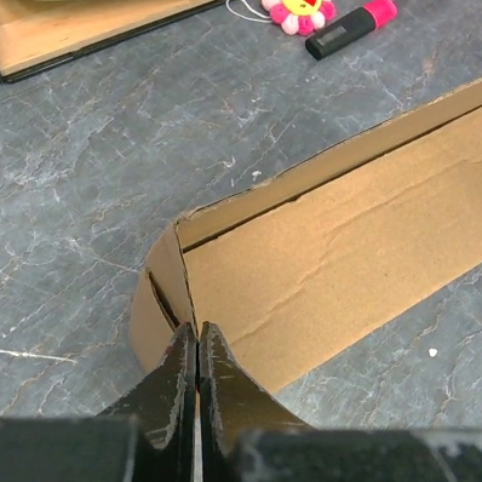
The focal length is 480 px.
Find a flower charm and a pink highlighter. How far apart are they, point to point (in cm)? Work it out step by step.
Flower charm: pixel (302, 9), depth ≈ 44.8 cm
Pink highlighter: pixel (380, 11), depth ≈ 46.2 cm
Gap across the image ≈ 8.1 cm
Depth gap = 46.2 − 44.8 = 1.4 cm
Distance = √(gap across the image² + depth gap²) = √(8.1² + 1.4²) = 8.2 cm
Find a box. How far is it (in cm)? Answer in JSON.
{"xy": [299, 263], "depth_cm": 19.1}
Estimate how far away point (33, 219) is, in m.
0.359
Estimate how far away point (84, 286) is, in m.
0.349
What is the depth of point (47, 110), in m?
0.390
